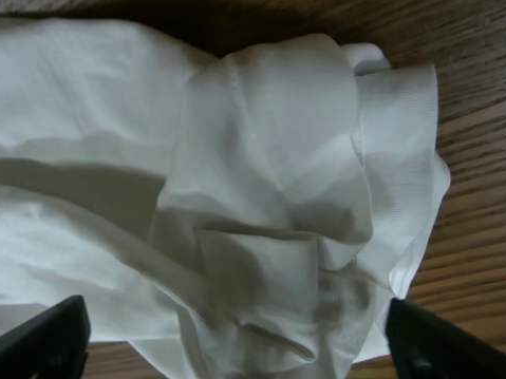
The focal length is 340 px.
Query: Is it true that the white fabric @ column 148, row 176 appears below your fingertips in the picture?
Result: no
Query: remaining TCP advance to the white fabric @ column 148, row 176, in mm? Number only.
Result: 49
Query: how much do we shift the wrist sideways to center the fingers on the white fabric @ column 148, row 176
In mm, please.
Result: left 37
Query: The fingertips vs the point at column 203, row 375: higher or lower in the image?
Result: higher
